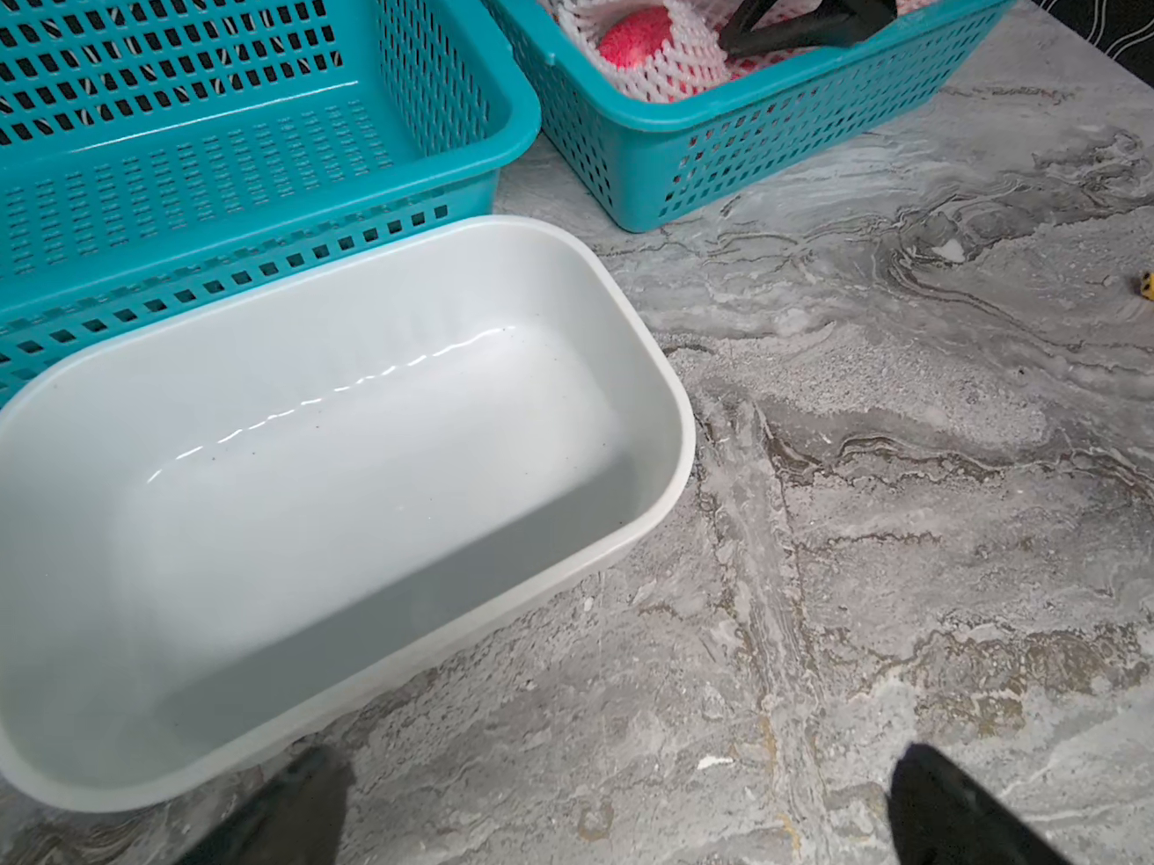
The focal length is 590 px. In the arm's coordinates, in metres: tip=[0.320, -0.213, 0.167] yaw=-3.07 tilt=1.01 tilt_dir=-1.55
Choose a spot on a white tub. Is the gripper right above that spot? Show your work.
White tub: pixel (288, 489)
Where the gripper would land: (590, 810)
Error right in the image: about -0.144 m
Error up in the image: about 0.121 m
Image right, in the arm's axes = (cos(yaw), sin(yaw)) = (cos(-3.07), sin(-3.07)) = (-0.997, -0.072)
Image up, in the arm's axes = (-sin(yaw), cos(yaw)) = (0.072, -0.997)
Move = error right * image right + error up * image up = -0.144 * (-0.997, -0.072) + 0.121 * (0.072, -0.997) = (0.152, -0.110) m
Target = tip + move = (0.320, -0.213) + (0.152, -0.110) = (0.472, -0.323) m
Length of the move = sqrt(0.152^2 + (-0.110)^2) = 0.188 m
Lined up (within 0.02 m)? 0.188 >= 0.02, so no
